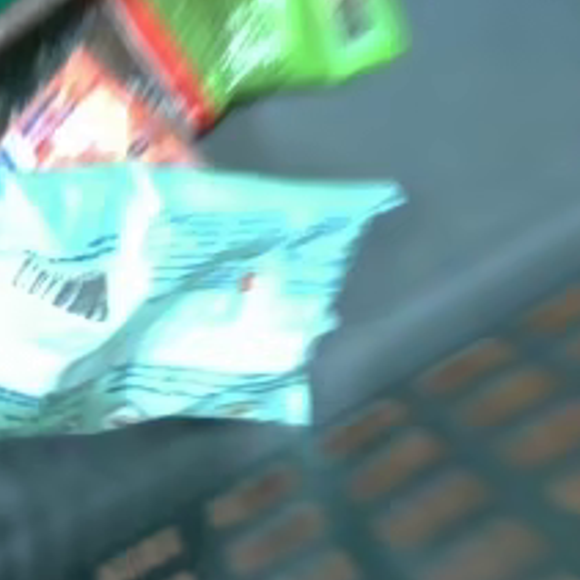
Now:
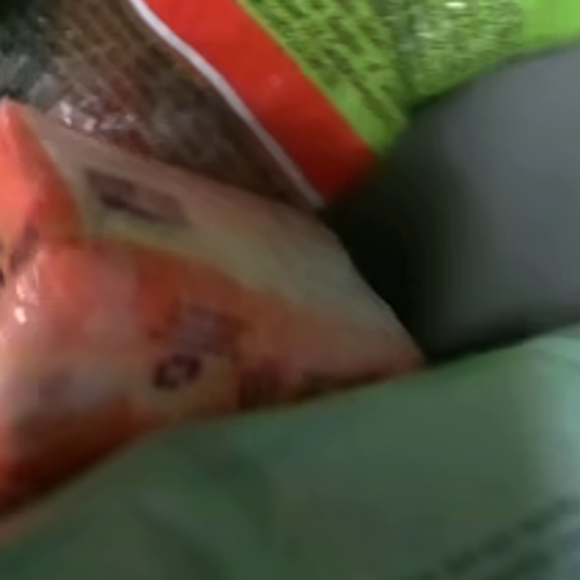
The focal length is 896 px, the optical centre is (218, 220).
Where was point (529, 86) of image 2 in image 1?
[289, 103]
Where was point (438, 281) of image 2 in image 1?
hidden
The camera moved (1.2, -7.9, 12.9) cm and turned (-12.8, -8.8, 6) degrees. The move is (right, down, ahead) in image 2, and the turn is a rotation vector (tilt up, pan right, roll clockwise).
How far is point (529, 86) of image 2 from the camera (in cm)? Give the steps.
Same point in image 1: (289, 103)
Lens distortion: small
Without the rotation = (289, 103) rotated by (12.8, 8.8, -6) degrees = (414, -131)
Parallax in y = -131 - 86 = -217 px
Pixels from centre = -131 - 220 = -351 px
Depth = (focal length * move down - pixels from centre * move ahead) / parallax = (896 * (-7.9) - (-351) * 12.9) / (-217) = (-7078.4 - (-4527.9)) / (-217) = -2550.5 / (-217) = 11.8 cm
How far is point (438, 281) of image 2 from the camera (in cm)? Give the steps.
Same point in image 1: hidden, so can't triangulate
Estimated depth ≈ 12.8 cm
